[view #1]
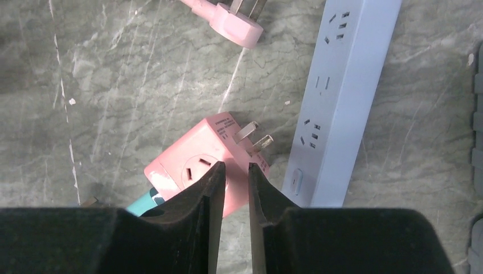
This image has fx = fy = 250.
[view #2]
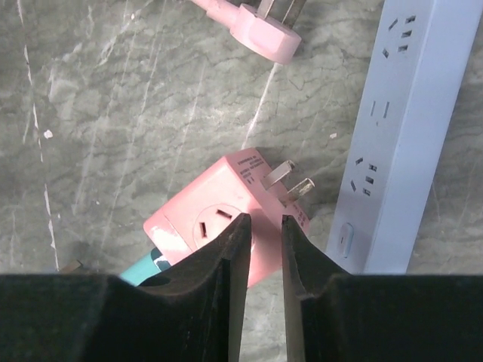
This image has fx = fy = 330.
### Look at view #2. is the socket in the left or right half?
Right.

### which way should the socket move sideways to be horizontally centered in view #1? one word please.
Left.

